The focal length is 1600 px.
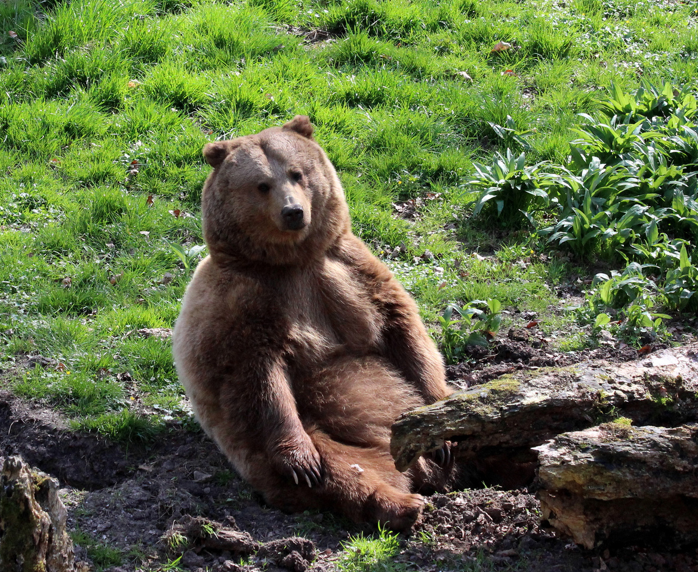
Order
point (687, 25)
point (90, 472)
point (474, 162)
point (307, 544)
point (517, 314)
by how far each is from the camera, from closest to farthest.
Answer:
point (307, 544)
point (90, 472)
point (517, 314)
point (474, 162)
point (687, 25)

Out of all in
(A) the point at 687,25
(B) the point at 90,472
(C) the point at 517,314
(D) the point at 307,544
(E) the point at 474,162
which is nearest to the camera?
(D) the point at 307,544

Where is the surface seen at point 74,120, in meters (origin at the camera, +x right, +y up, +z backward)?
(-2.58, 1.56, -15.06)

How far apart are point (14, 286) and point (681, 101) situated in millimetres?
6832

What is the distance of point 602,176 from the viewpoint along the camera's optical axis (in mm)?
13348

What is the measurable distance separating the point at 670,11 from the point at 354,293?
36.7 feet

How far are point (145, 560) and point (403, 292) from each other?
10.6 feet

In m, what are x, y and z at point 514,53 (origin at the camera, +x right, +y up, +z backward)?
(1.84, 2.58, -17.73)

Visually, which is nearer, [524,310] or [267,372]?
[267,372]

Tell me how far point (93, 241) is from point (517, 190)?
3593mm

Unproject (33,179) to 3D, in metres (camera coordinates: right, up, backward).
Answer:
(-2.79, 0.94, -14.14)

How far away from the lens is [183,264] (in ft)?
42.8

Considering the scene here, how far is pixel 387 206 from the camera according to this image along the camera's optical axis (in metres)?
14.2

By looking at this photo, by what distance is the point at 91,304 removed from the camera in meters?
12.2

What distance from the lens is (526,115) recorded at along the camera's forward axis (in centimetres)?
1580

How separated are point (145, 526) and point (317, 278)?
2.16m

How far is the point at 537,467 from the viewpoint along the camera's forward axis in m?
8.89

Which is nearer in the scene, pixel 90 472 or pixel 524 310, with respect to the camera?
pixel 90 472

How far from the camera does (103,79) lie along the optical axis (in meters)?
15.8

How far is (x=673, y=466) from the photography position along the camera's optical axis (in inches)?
268

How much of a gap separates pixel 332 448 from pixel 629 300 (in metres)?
3.70

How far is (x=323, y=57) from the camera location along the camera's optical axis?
17.1m

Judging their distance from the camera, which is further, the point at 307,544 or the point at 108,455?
the point at 108,455
